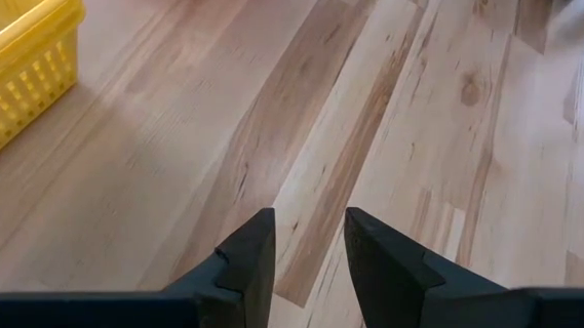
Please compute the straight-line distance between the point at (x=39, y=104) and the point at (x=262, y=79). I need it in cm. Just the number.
13.1
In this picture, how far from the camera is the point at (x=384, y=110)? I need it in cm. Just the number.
25.7
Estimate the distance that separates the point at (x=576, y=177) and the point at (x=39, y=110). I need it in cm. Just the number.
41.0
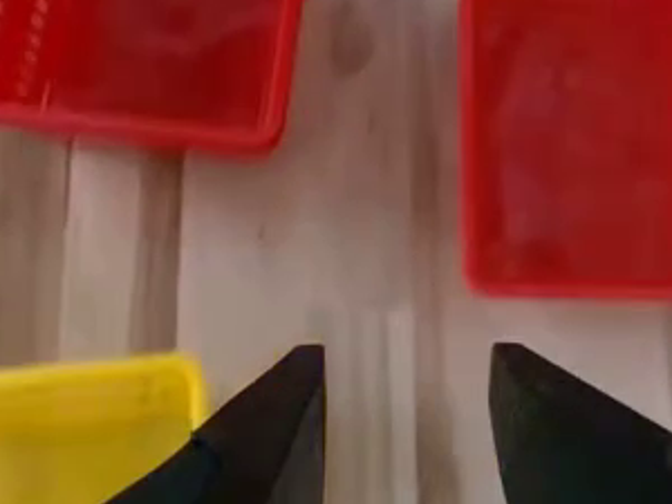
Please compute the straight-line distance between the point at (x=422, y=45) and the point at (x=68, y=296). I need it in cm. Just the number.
17.1
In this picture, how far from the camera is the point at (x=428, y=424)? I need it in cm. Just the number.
26.5
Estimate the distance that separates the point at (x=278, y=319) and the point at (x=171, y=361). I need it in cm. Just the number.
6.5
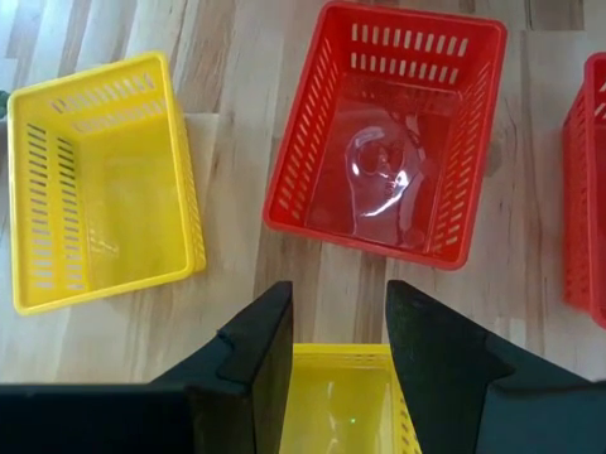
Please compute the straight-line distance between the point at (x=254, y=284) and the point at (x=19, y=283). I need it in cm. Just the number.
14.2
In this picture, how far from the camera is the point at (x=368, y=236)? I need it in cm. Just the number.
27.8
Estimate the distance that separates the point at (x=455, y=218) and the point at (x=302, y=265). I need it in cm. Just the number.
10.4
